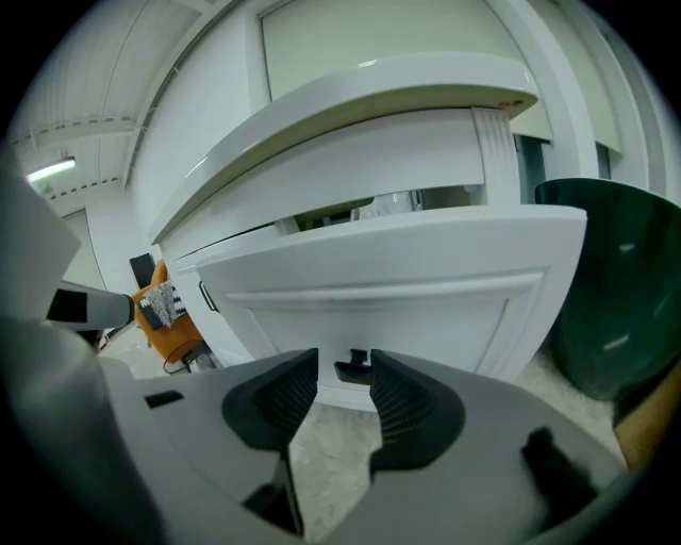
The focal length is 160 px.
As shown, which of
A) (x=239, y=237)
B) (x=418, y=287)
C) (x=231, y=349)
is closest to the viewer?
(x=418, y=287)

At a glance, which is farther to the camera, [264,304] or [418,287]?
[264,304]

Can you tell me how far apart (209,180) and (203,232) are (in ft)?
0.51

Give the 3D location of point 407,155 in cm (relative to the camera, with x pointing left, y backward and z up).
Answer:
(-7.1, -14.9, 12.9)

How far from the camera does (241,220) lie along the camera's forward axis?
0.820 ft

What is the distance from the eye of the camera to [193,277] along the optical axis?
391 mm

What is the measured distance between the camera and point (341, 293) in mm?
97

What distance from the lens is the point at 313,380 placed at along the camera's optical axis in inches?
3.74

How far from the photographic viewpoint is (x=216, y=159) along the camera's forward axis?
0.17m

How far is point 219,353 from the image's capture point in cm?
57.9

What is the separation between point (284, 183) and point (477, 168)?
24.3 cm

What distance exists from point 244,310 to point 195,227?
0.35 metres

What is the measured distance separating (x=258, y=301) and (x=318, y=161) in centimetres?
17.8

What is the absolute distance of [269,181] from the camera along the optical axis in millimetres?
206

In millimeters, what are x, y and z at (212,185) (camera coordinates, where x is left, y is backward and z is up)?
(226, -213, 150)

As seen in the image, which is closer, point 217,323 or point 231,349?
point 217,323

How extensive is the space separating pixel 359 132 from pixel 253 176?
16.7cm

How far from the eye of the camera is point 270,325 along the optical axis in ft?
0.41

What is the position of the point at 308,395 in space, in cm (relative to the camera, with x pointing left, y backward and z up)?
(2.2, -8.6, -7.8)

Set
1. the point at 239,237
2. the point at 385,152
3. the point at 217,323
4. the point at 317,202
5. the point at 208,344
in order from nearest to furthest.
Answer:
the point at 385,152
the point at 317,202
the point at 239,237
the point at 217,323
the point at 208,344

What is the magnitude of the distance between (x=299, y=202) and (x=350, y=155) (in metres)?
0.09

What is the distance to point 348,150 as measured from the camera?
163mm
